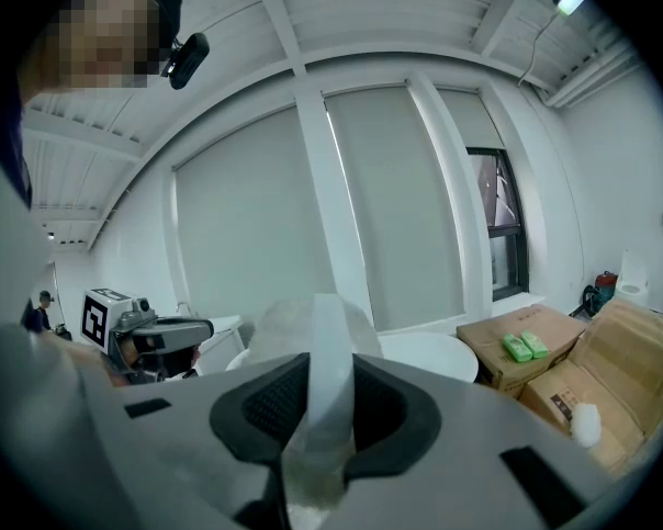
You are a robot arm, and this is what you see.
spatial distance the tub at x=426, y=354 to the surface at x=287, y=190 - 138 cm
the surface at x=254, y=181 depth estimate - 117 cm
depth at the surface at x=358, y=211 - 113 cm
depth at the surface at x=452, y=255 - 109 cm
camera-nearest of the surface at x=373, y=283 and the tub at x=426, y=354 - The tub at x=426, y=354
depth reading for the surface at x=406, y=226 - 111 cm
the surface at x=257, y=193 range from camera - 117 cm
